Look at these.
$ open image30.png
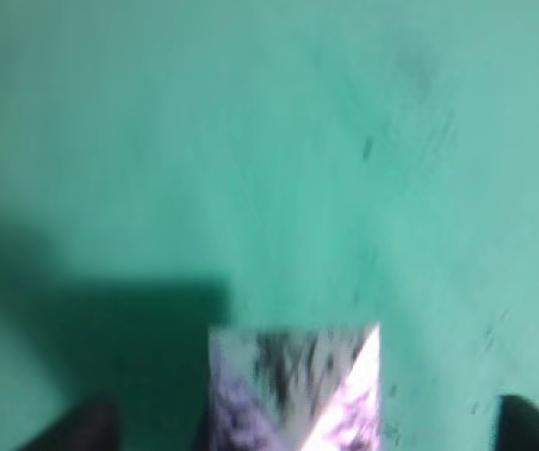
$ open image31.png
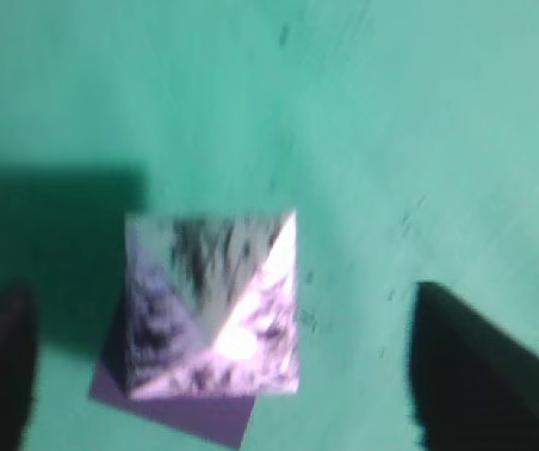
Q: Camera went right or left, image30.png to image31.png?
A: right
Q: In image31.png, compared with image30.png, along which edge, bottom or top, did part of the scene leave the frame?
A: top
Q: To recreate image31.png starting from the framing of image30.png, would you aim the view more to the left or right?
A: right
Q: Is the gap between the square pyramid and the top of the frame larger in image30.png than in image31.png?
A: yes
